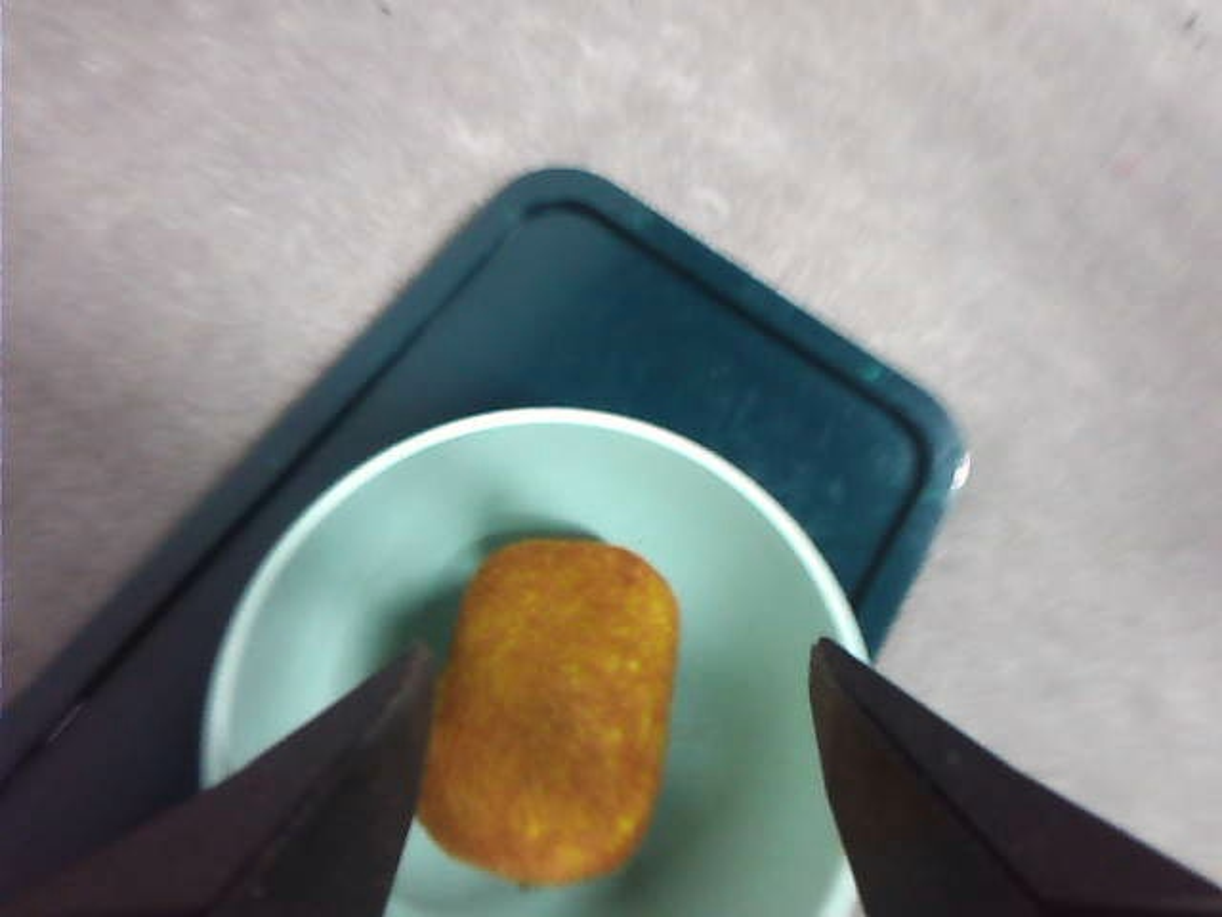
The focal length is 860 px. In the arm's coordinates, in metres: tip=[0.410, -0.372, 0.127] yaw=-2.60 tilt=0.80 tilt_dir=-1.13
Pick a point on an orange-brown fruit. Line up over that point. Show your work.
Orange-brown fruit: pixel (550, 707)
Spot straight below the gripper: (603, 721)
Error right in the picture ≈ -0.011 m
Error up in the picture ≈ 0.002 m
Picture right, in the arm's axes = (cos(yaw), sin(yaw)) = (cos(-2.60), sin(-2.60)) = (-0.857, -0.516)
Picture up, in the arm's axes = (-sin(yaw), cos(yaw)) = (0.516, -0.857)
Move = error right · picture right + error up · picture up = -0.011 · (-0.857, -0.516) + 0.002 · (0.516, -0.857) = (0.010, 0.004) m
Target = tip + move = (0.410, -0.372) + (0.010, 0.004) = (0.420, -0.368) m
Length of the move = √(0.010² + 0.004²) = 0.011 m
Already lined up (within 0.02 m)? 0.011 < 0.02, so yes
